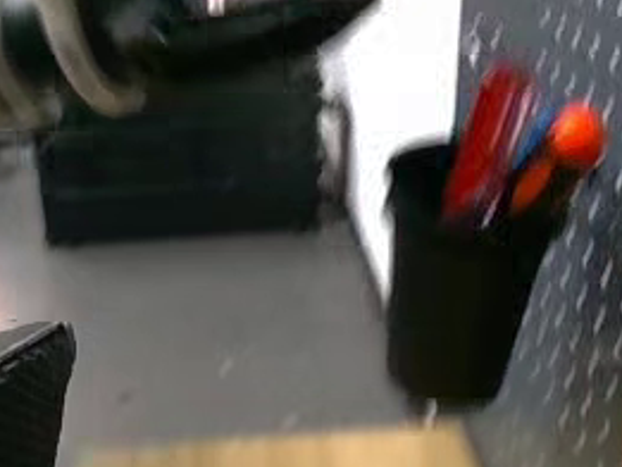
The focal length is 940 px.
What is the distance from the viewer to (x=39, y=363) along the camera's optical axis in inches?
3.65

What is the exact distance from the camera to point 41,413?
0.306ft

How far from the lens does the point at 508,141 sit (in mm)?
393

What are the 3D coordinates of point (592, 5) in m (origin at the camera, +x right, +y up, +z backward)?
(0.134, 0.108, -0.452)

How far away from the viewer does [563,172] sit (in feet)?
1.262

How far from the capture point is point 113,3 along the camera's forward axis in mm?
344

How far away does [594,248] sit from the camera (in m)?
0.468

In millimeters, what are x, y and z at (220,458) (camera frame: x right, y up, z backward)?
(-66, -165, -683)

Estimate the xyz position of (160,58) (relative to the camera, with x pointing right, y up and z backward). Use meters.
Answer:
(-0.054, 0.063, -0.342)

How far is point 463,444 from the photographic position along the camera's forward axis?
69.1 cm

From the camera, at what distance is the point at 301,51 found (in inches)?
13.16

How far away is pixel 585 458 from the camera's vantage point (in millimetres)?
509
